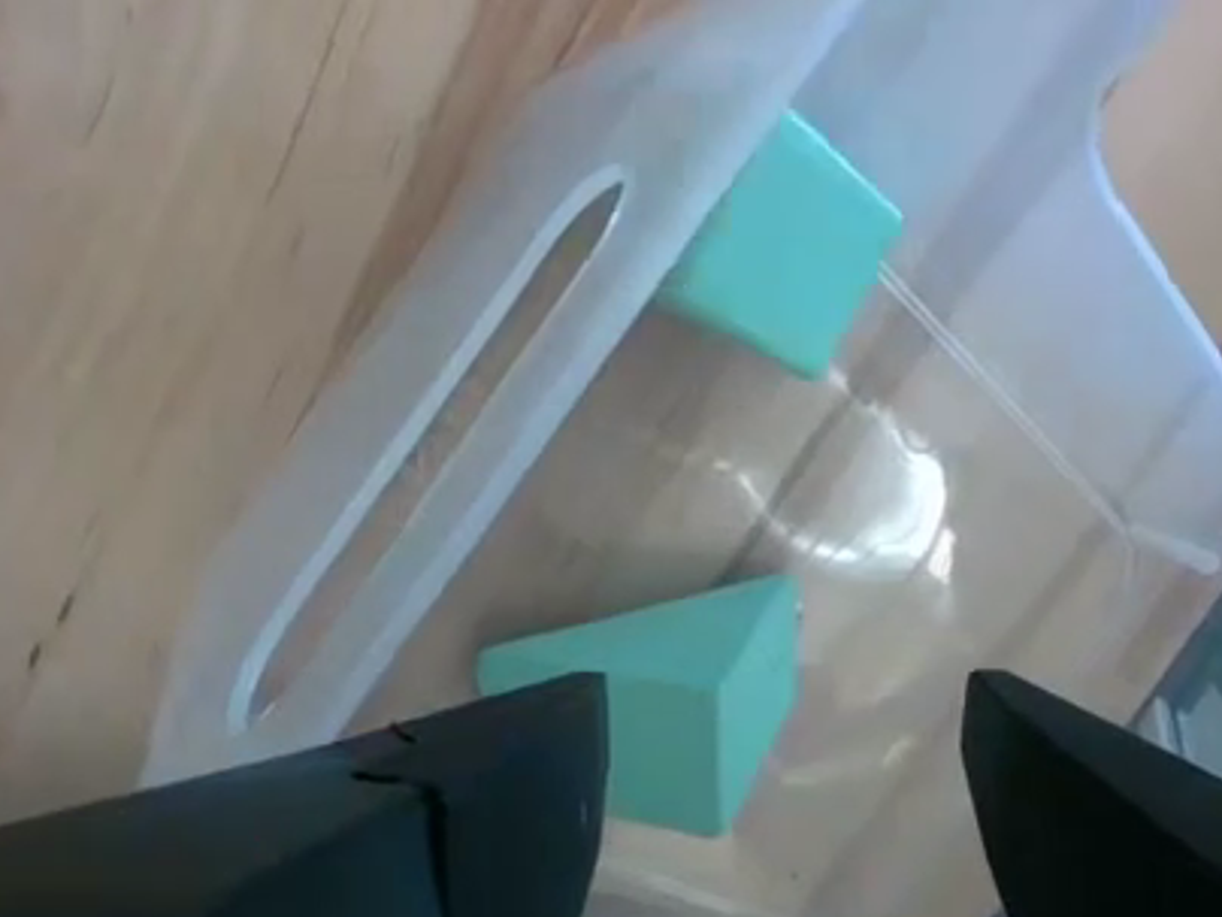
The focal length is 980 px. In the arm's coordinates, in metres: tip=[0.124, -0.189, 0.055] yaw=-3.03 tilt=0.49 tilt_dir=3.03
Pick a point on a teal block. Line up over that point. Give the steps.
Teal block: at (660, 646)
Going straight down, the gripper lands at: (580, 518)
Error right in the picture ≈ 0.007 m
Error up in the picture ≈ -0.019 m
Picture right, in the arm's axes = (cos(yaw), sin(yaw)) = (cos(-3.03), sin(-3.03)) = (-0.994, -0.111)
Picture up, in the arm's axes = (-sin(yaw), cos(yaw)) = (0.111, -0.994)
Move = error right × picture right + error up × picture up = 0.007 × (-0.994, -0.111) + (-0.019) × (0.111, -0.994) = (-0.009, 0.018) m
Goal = tip + move = (0.124, -0.189) + (-0.009, 0.018) = (0.115, -0.171) m
Distance to move = √((-0.009)² + 0.018²) = 0.02012 m
Lined up already (within 0.02 m)? 0.02012 ≥ 0.02, so no
